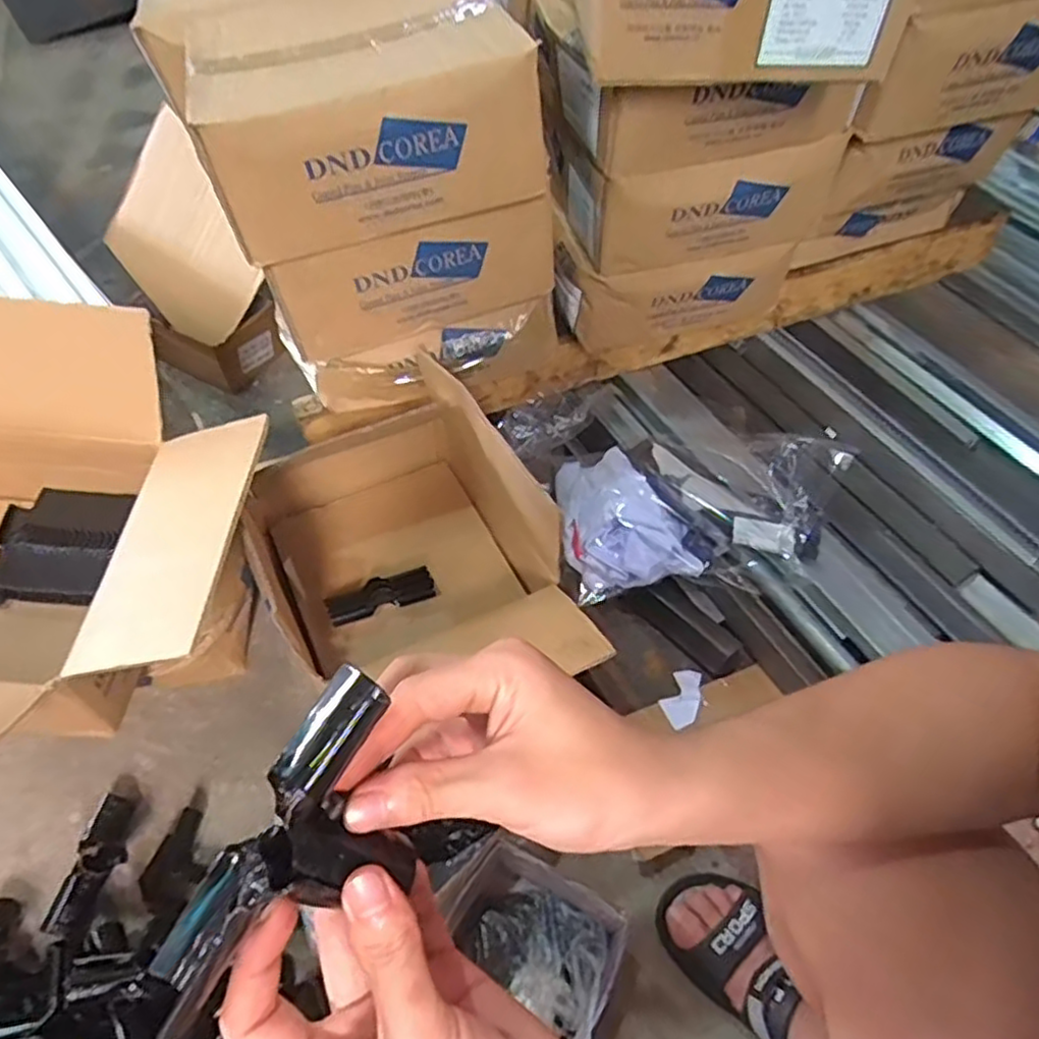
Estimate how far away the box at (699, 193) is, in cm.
89.6
